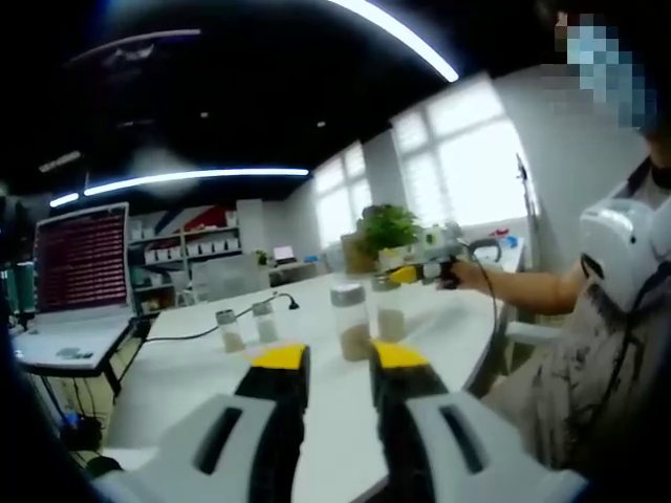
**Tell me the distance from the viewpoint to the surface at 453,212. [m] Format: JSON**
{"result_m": 2.397}

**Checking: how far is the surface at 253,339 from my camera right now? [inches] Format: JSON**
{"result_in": 18.4}

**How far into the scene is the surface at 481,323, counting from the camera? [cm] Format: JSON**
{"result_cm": 34.2}

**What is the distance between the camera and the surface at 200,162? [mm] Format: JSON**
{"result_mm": 3057}

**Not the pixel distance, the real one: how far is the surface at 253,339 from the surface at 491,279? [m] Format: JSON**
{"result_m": 0.538}

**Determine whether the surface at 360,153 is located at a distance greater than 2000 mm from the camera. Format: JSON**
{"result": true}

